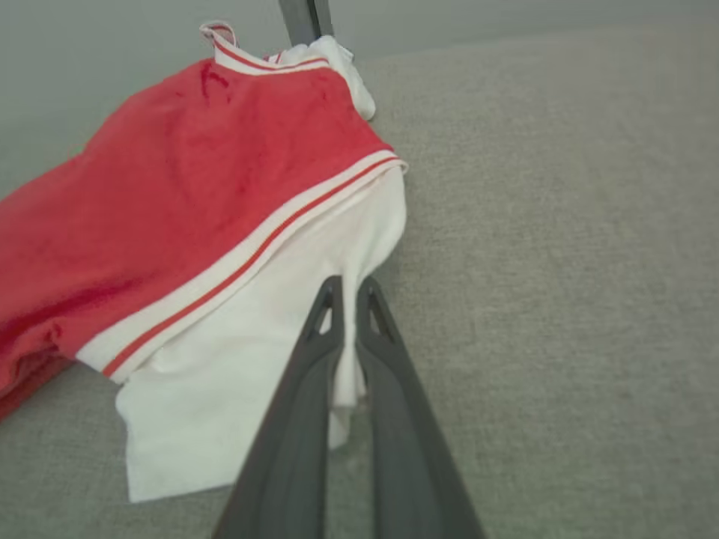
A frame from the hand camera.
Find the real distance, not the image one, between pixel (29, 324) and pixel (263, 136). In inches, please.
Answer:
~4.9in.
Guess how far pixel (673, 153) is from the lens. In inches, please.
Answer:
~6.6in.
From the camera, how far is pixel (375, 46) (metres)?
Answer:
~0.522m.
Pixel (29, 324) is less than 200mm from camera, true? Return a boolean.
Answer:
True
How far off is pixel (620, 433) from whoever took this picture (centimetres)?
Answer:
~11.1cm.
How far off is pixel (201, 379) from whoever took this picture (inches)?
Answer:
~4.9in.
